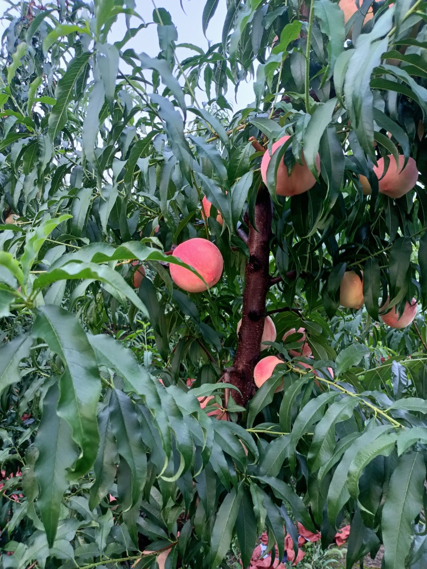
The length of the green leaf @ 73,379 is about 127 millimetres.
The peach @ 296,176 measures 80 millimetres across.
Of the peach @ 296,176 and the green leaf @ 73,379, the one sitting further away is the peach.
